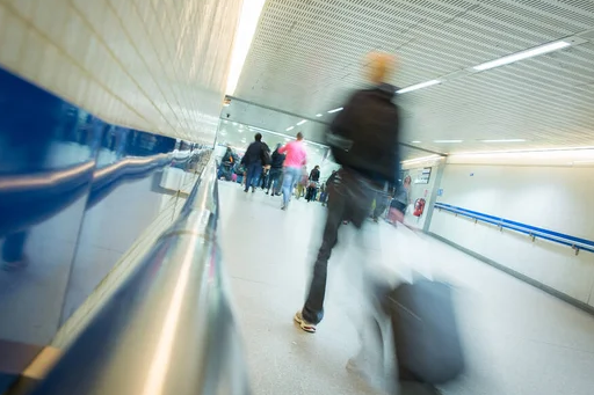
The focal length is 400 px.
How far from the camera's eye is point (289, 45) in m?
7.36

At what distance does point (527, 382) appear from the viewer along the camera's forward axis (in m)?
2.78

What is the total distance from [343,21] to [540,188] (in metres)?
6.95

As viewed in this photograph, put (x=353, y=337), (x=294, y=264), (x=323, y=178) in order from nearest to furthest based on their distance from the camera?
1. (x=353, y=337)
2. (x=294, y=264)
3. (x=323, y=178)

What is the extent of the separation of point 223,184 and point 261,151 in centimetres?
352

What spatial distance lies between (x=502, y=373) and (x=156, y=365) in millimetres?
3189

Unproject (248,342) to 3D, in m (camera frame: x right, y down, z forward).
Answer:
(-0.27, 0.82, 2.28)

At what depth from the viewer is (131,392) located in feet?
0.85

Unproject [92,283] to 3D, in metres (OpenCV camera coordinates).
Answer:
(-0.57, 0.24, 1.11)

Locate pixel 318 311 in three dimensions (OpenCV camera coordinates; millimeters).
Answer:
(141, 752, 2657)

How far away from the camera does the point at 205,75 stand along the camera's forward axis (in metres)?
3.28

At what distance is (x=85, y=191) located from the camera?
0.79 m

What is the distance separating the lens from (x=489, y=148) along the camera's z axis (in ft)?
40.3

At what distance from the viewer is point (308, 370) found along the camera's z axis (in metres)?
2.15

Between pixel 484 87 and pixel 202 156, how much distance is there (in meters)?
4.82

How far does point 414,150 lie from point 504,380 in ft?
48.1

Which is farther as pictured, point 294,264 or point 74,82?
point 294,264

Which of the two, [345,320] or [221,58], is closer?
[345,320]

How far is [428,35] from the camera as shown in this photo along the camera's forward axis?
5.51m

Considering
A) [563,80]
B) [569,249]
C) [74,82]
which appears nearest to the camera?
[74,82]

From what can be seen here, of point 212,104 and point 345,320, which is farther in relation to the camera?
point 212,104

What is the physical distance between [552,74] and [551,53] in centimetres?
67

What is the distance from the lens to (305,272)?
4047mm
